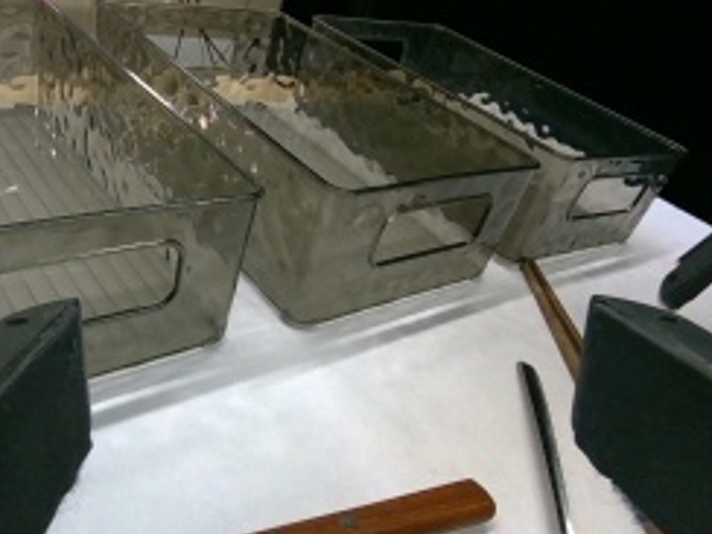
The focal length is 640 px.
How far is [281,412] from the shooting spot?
0.840 ft

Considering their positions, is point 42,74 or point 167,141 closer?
point 167,141

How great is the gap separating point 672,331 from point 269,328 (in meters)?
0.230

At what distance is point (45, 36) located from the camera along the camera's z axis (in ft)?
1.241

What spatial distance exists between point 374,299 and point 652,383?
0.248m

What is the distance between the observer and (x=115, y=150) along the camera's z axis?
32.9 centimetres

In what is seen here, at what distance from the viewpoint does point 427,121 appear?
42.0cm

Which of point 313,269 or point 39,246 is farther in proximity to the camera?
point 313,269

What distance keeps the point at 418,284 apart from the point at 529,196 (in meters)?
0.099

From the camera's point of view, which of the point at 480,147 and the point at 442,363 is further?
the point at 480,147

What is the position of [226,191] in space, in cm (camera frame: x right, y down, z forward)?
(-5.4, -3.1, 25.9)

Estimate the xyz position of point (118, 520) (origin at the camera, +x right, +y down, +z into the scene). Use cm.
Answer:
(-7.7, 8.2, 19.4)

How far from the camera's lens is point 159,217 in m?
0.212

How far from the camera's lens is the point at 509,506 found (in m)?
0.252

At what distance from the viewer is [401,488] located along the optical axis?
0.242m

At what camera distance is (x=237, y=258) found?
0.830 feet

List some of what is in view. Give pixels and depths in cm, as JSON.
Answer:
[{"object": "knives", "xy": [357, 529], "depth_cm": 20.6}]

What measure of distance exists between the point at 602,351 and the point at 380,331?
0.760 ft
